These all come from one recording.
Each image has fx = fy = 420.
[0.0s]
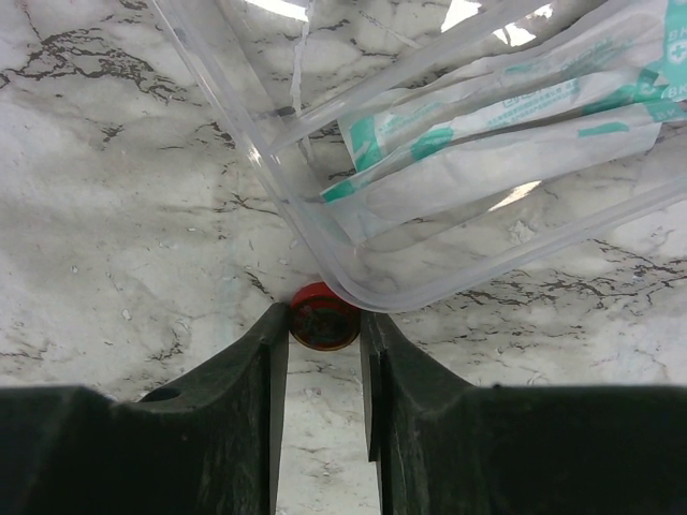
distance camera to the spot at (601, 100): 0.101 meters
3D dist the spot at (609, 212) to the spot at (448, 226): 0.050 meters
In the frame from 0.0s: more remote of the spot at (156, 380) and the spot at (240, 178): the spot at (156, 380)
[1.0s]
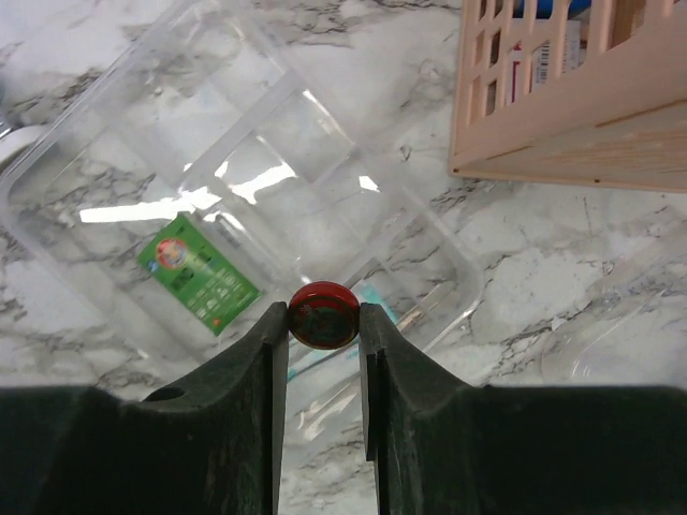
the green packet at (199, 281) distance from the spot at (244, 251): 0.032 meters
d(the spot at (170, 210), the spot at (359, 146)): 0.107 meters
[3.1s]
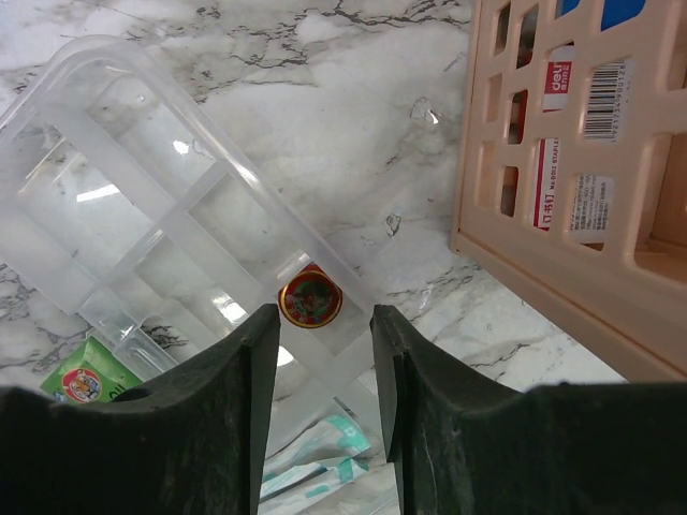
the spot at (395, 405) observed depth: 0.092 meters
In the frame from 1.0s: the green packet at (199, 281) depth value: 0.207 meters
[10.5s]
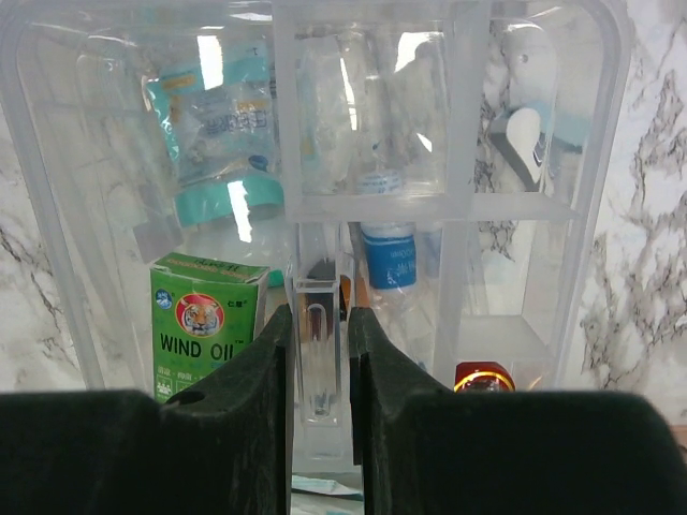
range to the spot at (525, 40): 0.273 meters
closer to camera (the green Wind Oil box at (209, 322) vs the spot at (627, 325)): the green Wind Oil box at (209, 322)
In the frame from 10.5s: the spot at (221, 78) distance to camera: 0.230 meters
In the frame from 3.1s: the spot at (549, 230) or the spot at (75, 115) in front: the spot at (549, 230)
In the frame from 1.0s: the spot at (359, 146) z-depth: 0.227 meters
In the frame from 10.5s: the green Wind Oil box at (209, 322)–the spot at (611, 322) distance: 0.327 meters
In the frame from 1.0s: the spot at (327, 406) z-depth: 0.244 meters
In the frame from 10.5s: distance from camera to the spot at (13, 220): 0.284 meters
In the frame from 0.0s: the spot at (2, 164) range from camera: 0.129 meters
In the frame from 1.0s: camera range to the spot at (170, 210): 0.225 meters
